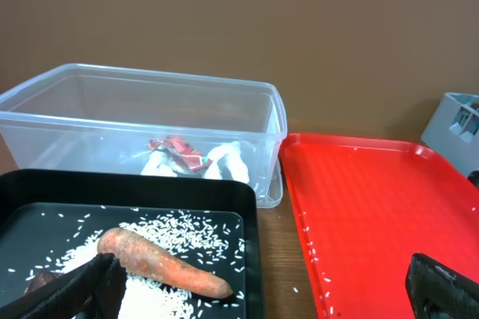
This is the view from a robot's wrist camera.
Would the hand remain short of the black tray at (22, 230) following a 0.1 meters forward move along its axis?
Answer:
Yes.
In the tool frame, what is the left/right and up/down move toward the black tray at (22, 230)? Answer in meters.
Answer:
Move the gripper 0.244 meters left and 0.116 meters down.
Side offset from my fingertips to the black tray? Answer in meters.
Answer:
Probably 0.244 meters left.
